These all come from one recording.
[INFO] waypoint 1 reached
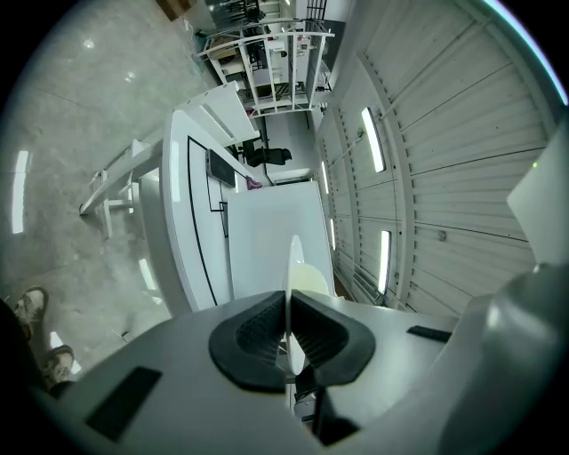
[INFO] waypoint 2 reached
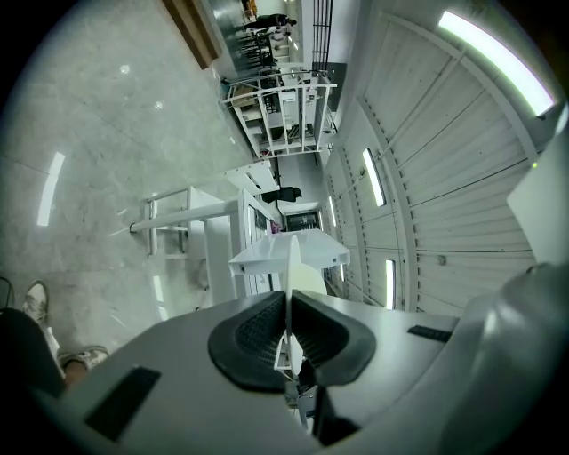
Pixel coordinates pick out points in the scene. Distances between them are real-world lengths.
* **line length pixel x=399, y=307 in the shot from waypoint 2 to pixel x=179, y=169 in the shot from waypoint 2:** 13 ft.
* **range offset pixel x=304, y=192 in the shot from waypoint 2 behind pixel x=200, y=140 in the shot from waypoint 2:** 11 ft.
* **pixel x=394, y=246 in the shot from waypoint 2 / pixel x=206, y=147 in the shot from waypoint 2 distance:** 12 ft.
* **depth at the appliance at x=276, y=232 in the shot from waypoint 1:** 1 ft.
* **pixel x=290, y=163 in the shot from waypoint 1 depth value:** 14 ft.
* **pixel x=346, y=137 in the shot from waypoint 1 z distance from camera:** 11 ft.
